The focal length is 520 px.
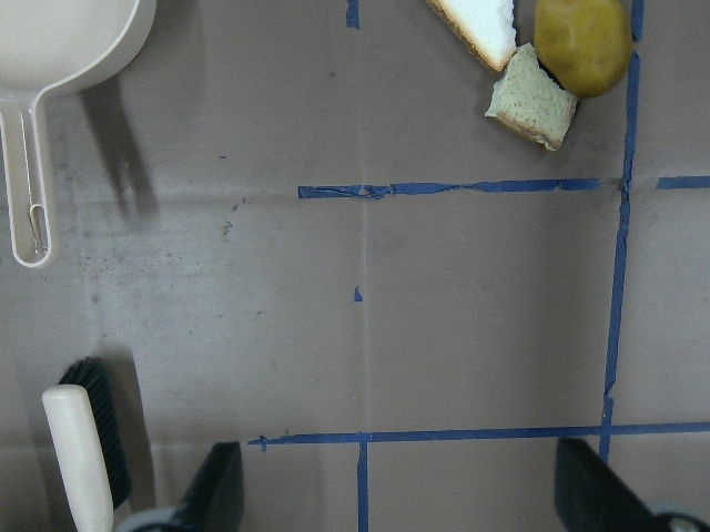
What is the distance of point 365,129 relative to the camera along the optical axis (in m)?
0.445

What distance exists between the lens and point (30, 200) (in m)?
0.374

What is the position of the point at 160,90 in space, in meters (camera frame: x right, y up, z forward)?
(-0.167, 0.150, 0.438)

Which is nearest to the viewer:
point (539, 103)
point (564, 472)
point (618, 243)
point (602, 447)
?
point (564, 472)

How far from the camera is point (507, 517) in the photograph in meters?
0.522

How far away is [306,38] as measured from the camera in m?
0.430

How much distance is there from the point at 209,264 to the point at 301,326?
0.332 ft

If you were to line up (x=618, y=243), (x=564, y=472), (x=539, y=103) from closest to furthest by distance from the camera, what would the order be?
(x=564, y=472), (x=539, y=103), (x=618, y=243)

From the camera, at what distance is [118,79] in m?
0.436

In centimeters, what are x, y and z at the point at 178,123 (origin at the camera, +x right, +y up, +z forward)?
(-15.4, 12.3, 44.4)

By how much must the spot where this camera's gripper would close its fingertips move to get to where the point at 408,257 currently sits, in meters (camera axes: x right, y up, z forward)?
(0.035, 0.065, 0.308)

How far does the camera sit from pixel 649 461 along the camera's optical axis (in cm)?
51.0

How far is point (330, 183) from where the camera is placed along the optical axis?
454 millimetres

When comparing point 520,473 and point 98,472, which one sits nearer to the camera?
point 98,472

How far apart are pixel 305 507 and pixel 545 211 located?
0.370 m

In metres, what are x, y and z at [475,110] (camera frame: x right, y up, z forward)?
(0.101, 0.134, 0.443)

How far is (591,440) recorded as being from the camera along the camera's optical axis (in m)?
0.505

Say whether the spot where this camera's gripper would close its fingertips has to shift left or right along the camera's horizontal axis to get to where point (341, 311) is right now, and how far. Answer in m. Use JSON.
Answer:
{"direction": "left", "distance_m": 0.027}

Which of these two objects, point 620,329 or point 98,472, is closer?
point 98,472

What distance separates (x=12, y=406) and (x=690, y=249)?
65.5 centimetres

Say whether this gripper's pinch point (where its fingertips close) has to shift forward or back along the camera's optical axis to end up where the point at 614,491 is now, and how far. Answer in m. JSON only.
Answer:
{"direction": "back", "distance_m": 0.045}

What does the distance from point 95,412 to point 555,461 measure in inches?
17.33

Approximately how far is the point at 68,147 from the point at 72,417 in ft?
0.760

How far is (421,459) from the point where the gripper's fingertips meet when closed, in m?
0.376

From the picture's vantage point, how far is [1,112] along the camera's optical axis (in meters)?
0.371

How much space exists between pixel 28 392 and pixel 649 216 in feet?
1.975

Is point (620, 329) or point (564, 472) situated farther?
point (620, 329)
